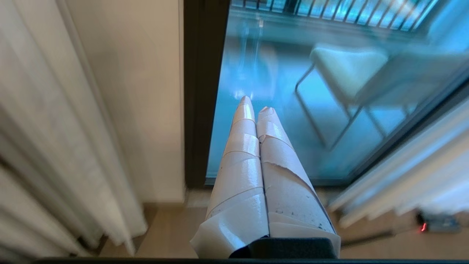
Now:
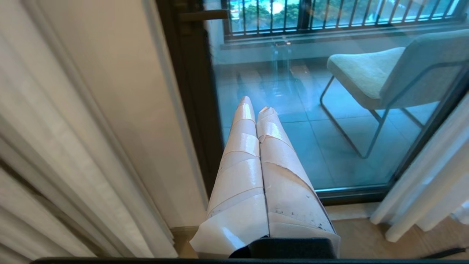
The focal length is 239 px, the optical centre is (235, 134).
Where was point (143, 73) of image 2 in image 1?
[130, 47]
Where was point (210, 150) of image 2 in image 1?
[189, 129]
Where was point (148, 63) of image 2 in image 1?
[138, 36]
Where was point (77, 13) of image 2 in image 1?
out of view
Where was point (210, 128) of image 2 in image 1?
[193, 109]
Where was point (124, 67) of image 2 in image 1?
[109, 37]
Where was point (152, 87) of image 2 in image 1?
[139, 63]
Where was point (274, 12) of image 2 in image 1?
out of view
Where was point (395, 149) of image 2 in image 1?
[359, 144]
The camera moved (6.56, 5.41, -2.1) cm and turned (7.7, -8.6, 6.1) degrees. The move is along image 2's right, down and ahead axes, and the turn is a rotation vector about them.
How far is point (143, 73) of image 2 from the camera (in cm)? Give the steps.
Match in image 1: (130, 47)
Lens distortion: small
Without the rotation = (130, 47) rotated by (-7.7, 8.6, -6.1) degrees = (167, 94)
Shift in x = 167 - 143 = 24 px
Pixels from centre = 167 - 235 = -68 px
Depth = (focal length * move right - pixels from centre * move ahead) / shift = (239 * 6.56 - (-68) * (-2.1)) / 24 = (1567.84 - 142.8) / 24 = 1425.04 / 24 = 59.4 cm
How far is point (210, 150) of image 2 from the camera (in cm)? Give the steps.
Match in image 1: (189, 129)
Lens distortion: small
Without the rotation = (189, 129) rotated by (-7.7, 8.6, -6.1) degrees = (227, 164)
Shift in x = 227 - 210 = 17 px
Pixels from centre = 227 - 235 = -8 px
Depth = (focal length * move right - pixels from centre * move ahead) / shift = (239 * 6.56 - (-8) * (-2.1)) / 17 = (1567.84 - 16.8) / 17 = 1551.04 / 17 = 91.2 cm
